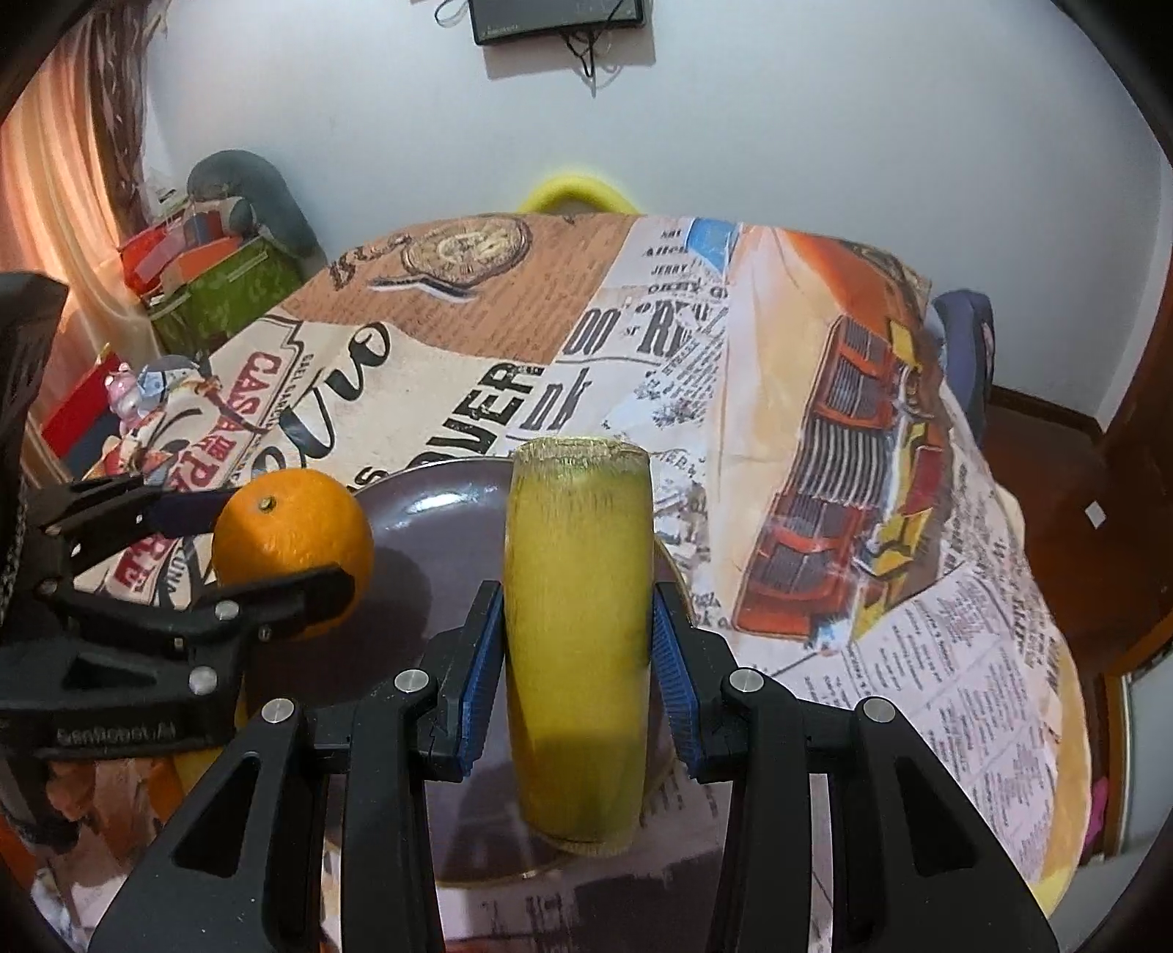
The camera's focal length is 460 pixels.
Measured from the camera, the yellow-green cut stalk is 10 cm away.
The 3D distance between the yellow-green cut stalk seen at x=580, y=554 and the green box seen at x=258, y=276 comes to 158 cm.
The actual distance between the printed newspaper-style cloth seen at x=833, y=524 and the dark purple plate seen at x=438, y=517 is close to 19 cm.
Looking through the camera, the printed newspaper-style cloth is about 19 cm away.
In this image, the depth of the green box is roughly 109 cm.
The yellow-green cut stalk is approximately 3 cm in width.
